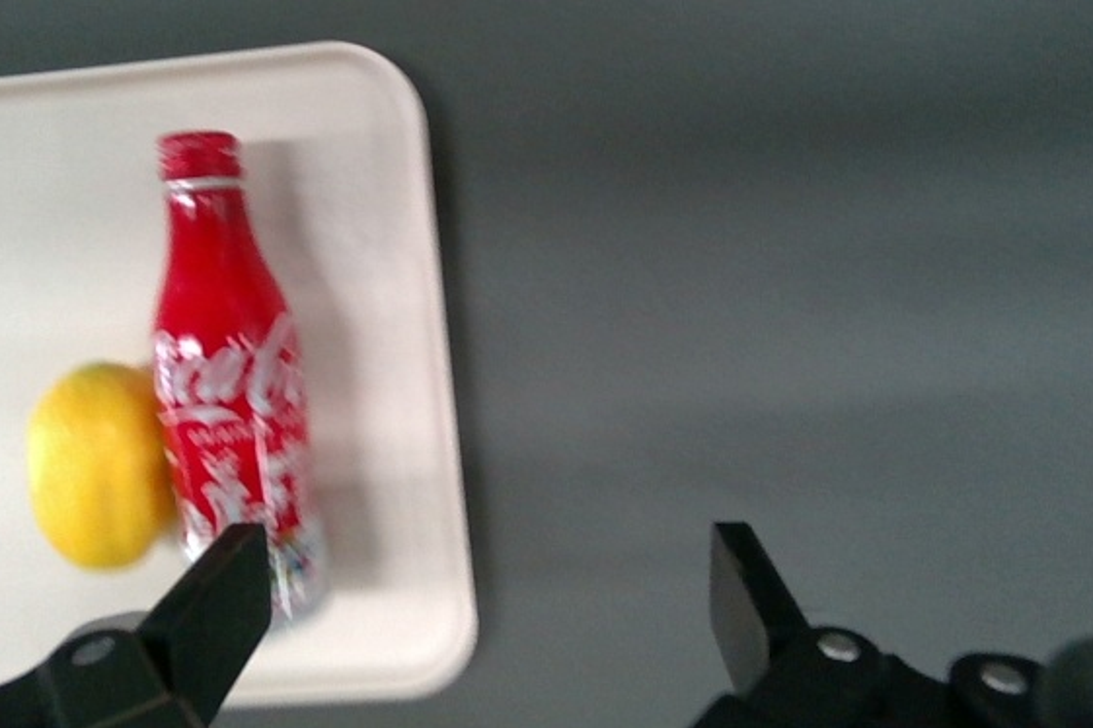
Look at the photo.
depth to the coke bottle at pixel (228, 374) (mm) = 261
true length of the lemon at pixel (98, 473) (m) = 0.074
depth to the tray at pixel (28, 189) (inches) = 12.2
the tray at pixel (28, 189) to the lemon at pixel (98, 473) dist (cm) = 12.7
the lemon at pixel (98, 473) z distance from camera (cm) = 26.8
